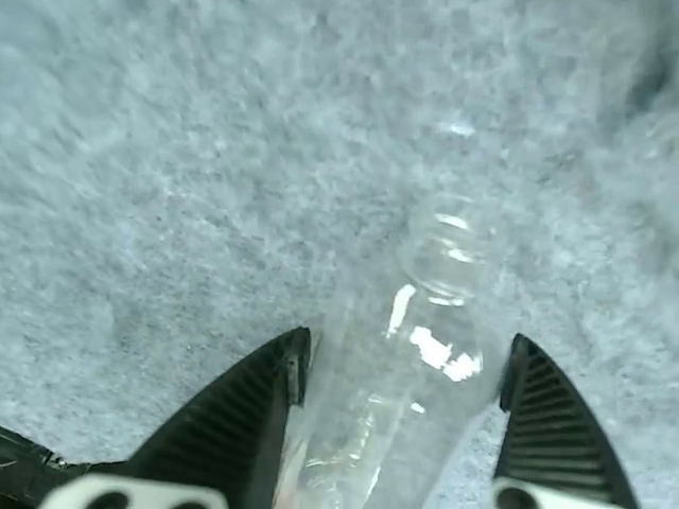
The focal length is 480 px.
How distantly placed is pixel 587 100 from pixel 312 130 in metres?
0.06

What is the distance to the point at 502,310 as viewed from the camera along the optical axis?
0.12 m

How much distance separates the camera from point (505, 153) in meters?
0.10

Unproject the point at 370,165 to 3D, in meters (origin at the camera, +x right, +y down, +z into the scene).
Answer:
(0.004, -0.020, 0.107)

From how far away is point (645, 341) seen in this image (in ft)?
0.41

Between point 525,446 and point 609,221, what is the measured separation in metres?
0.05

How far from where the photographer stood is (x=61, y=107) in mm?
106

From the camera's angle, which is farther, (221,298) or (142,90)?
(221,298)

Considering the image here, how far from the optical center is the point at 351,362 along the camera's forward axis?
12.8 cm

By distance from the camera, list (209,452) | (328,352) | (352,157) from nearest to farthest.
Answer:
(209,452) < (352,157) < (328,352)

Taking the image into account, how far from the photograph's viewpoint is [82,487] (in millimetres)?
70

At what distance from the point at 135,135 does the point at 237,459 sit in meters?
0.07

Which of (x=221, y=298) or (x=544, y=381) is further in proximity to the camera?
(x=221, y=298)

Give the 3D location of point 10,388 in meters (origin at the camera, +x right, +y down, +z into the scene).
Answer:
(-0.113, 0.044, 0.159)

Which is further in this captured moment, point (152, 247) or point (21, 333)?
point (21, 333)

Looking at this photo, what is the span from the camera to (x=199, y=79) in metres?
0.10

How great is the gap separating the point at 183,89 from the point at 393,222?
0.05m

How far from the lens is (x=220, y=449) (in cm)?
8.7

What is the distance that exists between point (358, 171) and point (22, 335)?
0.12 meters

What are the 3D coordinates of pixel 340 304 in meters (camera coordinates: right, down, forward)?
(-0.003, 0.013, 0.126)

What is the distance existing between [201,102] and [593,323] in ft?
0.36

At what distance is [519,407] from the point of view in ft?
0.32

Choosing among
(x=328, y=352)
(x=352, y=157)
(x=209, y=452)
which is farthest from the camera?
(x=328, y=352)
